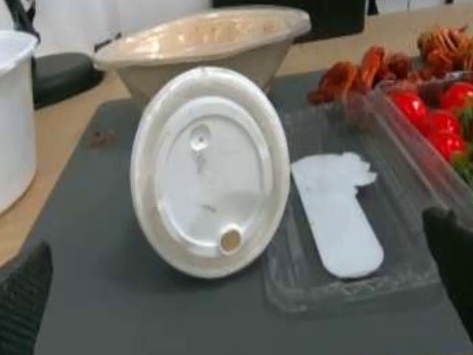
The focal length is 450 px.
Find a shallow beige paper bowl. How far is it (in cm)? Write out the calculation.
Pixel: (140, 59)
Opposite edges: (98, 68), (291, 44)
Apparent size = √((291 - 98)² + (68 - 44)²) = 194 px
Actual size ≈ 17.9 cm
Depth = focal length · actual size / apparent size = 450 · 17.9 / 194 = 41.5 cm
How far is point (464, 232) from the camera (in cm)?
10.1
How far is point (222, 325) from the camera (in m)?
0.23
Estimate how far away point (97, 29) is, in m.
0.78
